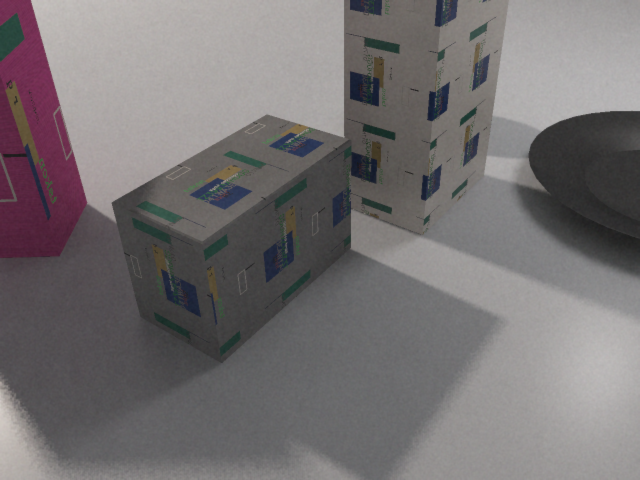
Could you estimate how far the box at (237, 231) is from the camera, in centimetres? Return JSON.
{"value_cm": 30.7}
Depth estimate for the spot at pixel (77, 422), please. In centimetres, please. Return JSON.
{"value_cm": 30.6}
Let me know the depth of the spot at pixel (119, 372). In centimetres, please. Return JSON.
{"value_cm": 33.2}
If you measured from the camera, would the spot at pixel (305, 136) or the spot at pixel (149, 238) be closer? Return JSON.
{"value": "spot at pixel (149, 238)"}
Estimate the camera's range to the spot at pixel (132, 315). In centimetres, please. Return JSON.
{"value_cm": 36.6}
